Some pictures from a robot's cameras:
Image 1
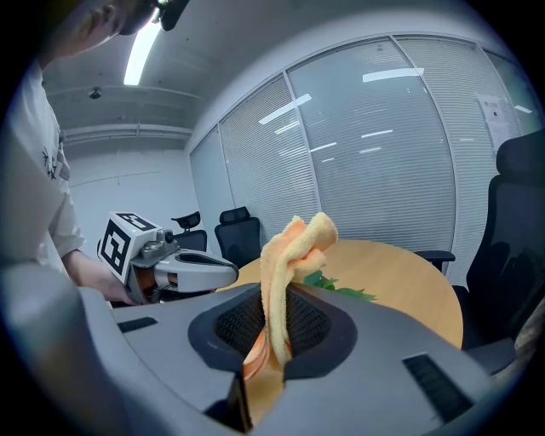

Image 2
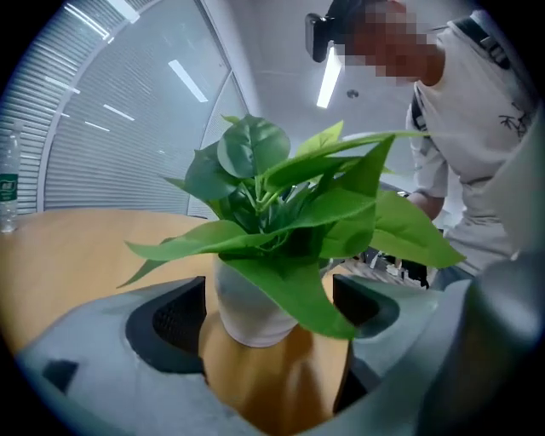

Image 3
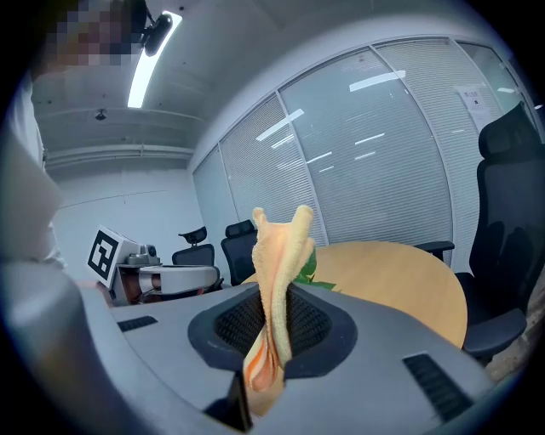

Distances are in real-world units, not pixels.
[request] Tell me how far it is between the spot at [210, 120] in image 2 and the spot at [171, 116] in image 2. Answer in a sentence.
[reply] My estimate is 53 cm.
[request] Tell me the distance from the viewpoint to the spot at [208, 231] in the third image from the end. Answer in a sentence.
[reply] It's roughly 227 cm from the lens.
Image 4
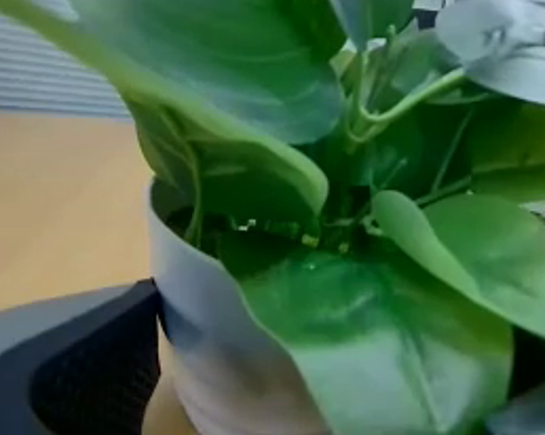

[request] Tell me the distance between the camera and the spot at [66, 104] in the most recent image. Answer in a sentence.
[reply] The camera is 75 cm from the spot at [66, 104] in the most recent image.
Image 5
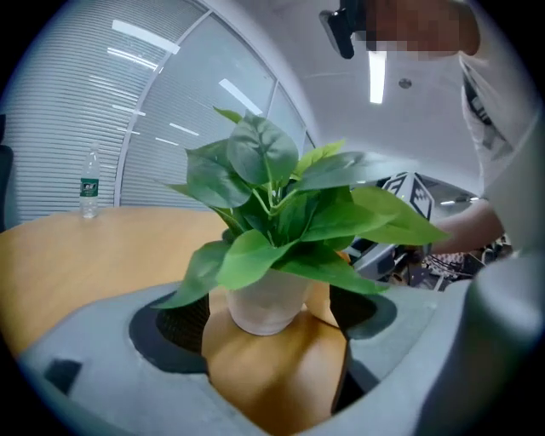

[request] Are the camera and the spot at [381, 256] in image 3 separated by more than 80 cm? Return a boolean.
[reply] false
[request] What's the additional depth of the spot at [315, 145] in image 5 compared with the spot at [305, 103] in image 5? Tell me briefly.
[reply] Estimated 89 cm.
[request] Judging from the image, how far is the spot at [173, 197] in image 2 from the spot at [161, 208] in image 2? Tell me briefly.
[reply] 16 cm
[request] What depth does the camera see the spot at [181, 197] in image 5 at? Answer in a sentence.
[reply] It's about 78 cm away.
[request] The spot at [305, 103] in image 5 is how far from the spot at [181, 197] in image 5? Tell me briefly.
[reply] roughly 268 cm
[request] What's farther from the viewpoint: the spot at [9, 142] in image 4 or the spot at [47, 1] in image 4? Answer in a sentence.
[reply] The spot at [47, 1] in image 4 is further.
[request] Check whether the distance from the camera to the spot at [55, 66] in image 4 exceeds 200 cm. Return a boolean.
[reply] false
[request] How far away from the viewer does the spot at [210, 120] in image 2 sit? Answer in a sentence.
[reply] The spot at [210, 120] in image 2 sits about 109 cm away.
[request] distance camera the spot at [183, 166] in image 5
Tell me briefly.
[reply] Around 73 cm.
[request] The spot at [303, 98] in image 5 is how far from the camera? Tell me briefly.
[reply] Depth: 187 cm.
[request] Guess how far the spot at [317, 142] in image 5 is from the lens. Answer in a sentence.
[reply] The depth is 291 cm.
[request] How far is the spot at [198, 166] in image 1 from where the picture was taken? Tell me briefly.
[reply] Looks like 206 cm.
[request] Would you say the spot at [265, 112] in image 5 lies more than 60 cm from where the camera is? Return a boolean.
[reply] true
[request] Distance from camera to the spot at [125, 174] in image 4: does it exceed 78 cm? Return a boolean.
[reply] false
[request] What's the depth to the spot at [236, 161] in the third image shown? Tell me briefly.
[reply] About 160 cm from the camera.
